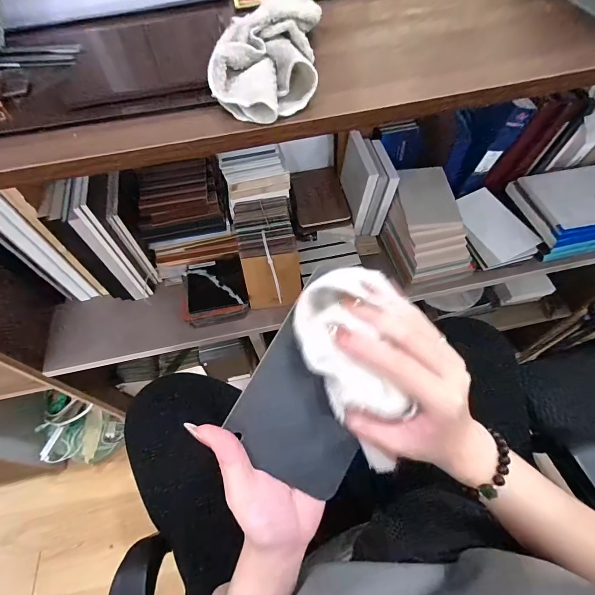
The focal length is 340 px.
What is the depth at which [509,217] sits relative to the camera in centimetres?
63.9

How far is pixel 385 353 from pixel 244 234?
371 millimetres

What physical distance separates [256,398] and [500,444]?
0.20m

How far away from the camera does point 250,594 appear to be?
0.25m

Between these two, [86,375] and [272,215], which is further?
[86,375]

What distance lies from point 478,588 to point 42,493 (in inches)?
45.06

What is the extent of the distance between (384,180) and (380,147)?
8.2 centimetres

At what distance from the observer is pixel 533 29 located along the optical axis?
359mm

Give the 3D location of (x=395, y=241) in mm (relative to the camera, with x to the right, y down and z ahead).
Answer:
(177, -102, 620)

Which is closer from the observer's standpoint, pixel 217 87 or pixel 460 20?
pixel 217 87

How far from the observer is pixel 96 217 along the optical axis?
1.565 feet

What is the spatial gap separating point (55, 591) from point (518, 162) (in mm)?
1432

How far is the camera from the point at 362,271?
0.26 meters

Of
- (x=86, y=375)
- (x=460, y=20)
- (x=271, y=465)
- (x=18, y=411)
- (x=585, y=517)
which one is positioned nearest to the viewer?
(x=271, y=465)

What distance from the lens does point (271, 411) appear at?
25.3 cm

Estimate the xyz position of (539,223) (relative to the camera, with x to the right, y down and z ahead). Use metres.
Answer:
(0.420, -0.130, 0.598)

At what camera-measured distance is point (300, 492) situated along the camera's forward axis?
25.8 centimetres

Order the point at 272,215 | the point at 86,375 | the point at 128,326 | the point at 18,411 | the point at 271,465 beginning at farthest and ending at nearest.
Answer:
1. the point at 18,411
2. the point at 86,375
3. the point at 128,326
4. the point at 272,215
5. the point at 271,465

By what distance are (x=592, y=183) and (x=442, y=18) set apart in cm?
44.2

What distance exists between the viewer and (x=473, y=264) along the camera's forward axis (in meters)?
0.61

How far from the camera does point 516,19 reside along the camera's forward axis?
1.212 feet

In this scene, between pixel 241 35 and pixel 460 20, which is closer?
pixel 241 35

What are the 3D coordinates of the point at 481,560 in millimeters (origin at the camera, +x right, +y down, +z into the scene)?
(133, 192, 254)
